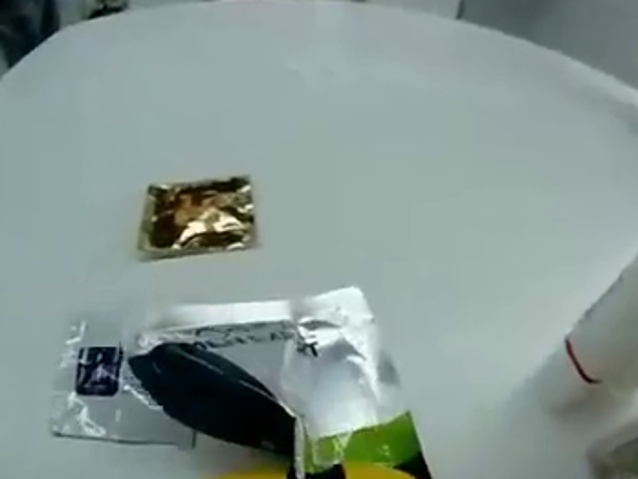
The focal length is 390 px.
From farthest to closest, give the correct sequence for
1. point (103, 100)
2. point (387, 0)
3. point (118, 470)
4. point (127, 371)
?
point (387, 0) → point (103, 100) → point (127, 371) → point (118, 470)

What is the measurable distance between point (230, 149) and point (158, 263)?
0.111 meters

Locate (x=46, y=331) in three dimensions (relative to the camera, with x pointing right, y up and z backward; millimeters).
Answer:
(-128, -38, -146)

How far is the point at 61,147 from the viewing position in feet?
0.854

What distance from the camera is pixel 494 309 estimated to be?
18.4 cm

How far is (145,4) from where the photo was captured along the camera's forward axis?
1629 millimetres

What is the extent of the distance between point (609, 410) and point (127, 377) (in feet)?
0.767

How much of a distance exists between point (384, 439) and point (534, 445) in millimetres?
84

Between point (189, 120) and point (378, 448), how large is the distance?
0.277 meters

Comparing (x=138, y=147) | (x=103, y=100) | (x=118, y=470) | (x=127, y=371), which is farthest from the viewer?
(x=103, y=100)

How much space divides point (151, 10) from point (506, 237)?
845mm

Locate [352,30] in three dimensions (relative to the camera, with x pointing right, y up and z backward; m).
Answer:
(0.058, 0.346, -0.572)

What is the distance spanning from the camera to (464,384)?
0.150 m

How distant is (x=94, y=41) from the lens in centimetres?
51.5

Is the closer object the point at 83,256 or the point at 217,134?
the point at 83,256

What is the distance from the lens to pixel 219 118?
0.975 feet

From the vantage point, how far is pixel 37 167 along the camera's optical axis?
0.240 m

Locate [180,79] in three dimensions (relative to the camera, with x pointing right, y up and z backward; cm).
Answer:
(-13.8, 16.9, -35.9)

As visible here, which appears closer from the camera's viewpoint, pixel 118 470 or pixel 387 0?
pixel 118 470

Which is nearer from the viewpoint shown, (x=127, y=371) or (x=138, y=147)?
(x=127, y=371)

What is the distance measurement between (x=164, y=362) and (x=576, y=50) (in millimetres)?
2931

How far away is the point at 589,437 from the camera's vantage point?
13.4 centimetres

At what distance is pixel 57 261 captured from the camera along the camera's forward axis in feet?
0.581
